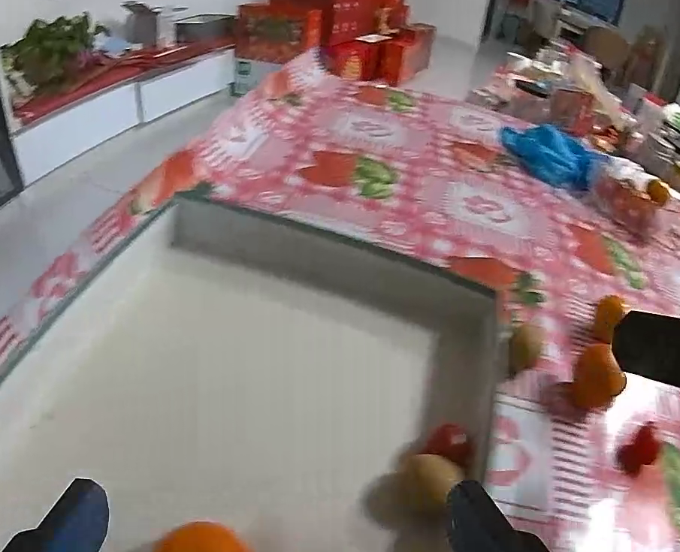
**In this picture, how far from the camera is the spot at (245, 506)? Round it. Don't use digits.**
Seventeen centimetres.

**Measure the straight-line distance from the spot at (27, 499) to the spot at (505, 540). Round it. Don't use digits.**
Nineteen centimetres.

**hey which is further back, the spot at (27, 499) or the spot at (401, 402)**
The spot at (401, 402).

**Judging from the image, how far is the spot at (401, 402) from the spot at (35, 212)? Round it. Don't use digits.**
One hundred forty-two centimetres.

